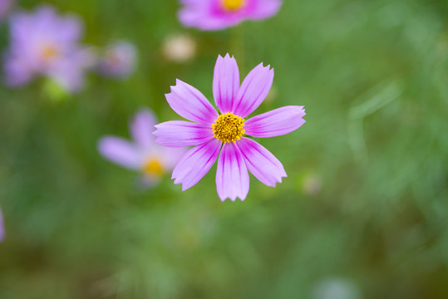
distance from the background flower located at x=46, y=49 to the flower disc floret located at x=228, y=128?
Somewhere around 23.8 centimeters.

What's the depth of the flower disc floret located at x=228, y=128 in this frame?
Depth: 29.1 centimeters.

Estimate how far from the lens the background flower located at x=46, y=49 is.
About 47.5 centimeters from the camera.

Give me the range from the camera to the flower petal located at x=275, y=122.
Roughly 27.3 centimeters.

